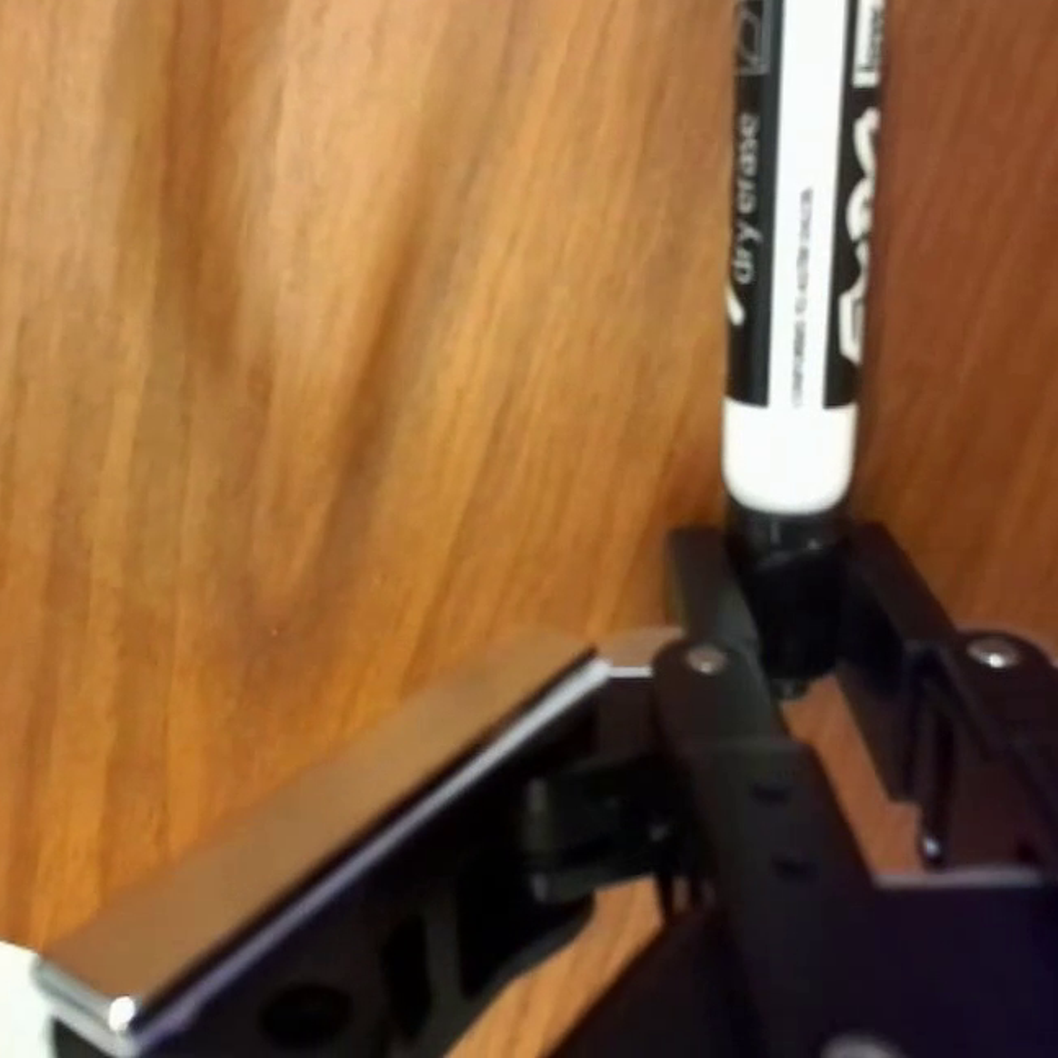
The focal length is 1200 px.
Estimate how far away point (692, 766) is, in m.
0.107
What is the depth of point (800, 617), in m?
0.141
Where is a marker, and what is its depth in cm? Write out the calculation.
Location: (802, 360)
Edge pixels: (732, 208), (869, 217)
Span in pixels = sqrt((869 - 732)**2 + (217 - 208)**2) = 137 px
Actual span ~ 1.6 cm
Depth = focal length * actual span / span in pixels = 1200 * 1.6 / 137 = 14.0 cm
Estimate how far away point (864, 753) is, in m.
0.105
